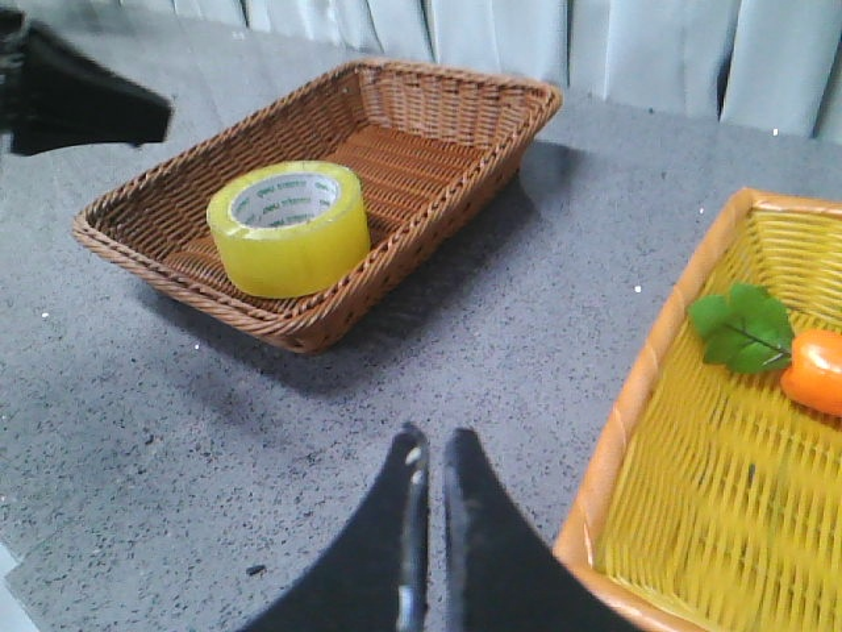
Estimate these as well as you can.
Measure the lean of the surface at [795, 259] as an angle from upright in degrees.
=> 28 deg
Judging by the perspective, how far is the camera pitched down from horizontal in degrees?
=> 42 deg
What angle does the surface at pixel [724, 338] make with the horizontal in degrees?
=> 72 deg
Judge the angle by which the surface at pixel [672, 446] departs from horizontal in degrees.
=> 59 deg
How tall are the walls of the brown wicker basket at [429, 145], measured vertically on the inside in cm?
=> 5.6 centimetres
